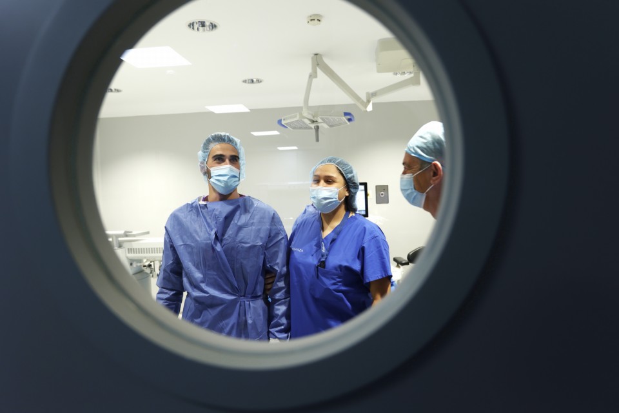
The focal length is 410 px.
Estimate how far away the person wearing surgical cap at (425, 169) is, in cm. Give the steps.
Edge pixels: (434, 121), (425, 211)
Real span ~ 24.7 cm
Span in the image = sqrt((434 - 425)**2 + (211 - 121)**2) = 90 px
Distance from the camera = focal length * real span / span in the image = 410 * 24.7 / 90 = 112.5 cm
